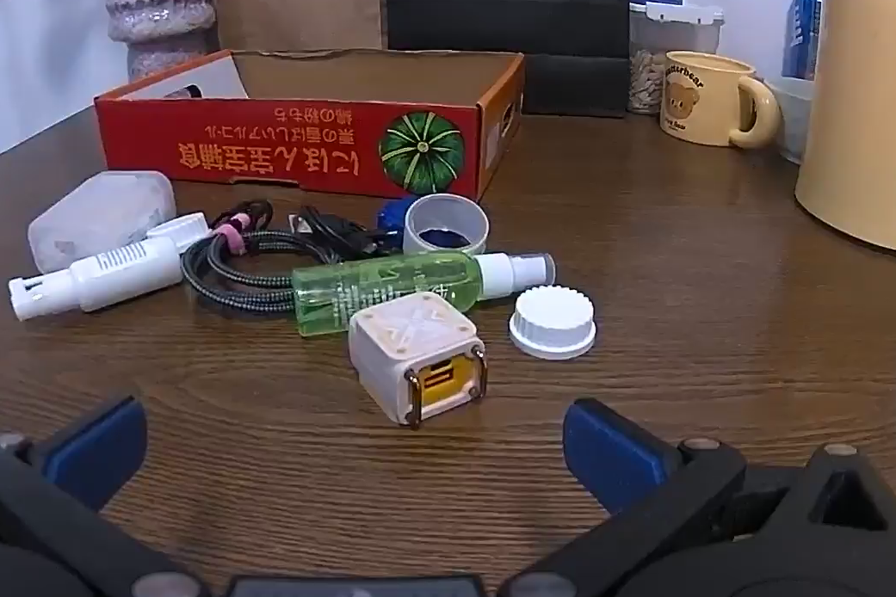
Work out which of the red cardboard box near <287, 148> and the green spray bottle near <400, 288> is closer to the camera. The green spray bottle is in front.
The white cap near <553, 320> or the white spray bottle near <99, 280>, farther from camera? I'd go with the white spray bottle.
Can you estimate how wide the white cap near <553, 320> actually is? Around 40 mm, I'd say.
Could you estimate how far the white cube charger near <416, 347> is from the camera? Roughly 238 mm from the viewpoint.
